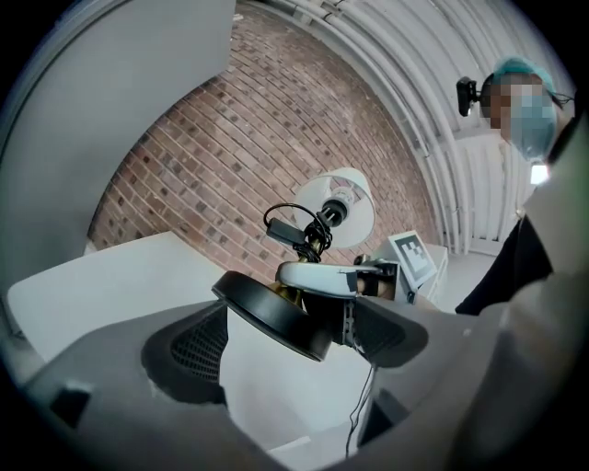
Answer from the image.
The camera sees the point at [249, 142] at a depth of 0.567 metres.
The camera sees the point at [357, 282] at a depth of 0.135 metres.
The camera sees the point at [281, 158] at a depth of 0.631 metres.
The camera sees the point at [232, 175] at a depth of 0.564 metres.
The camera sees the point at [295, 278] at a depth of 0.133 metres.
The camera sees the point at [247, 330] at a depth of 0.373 metres.
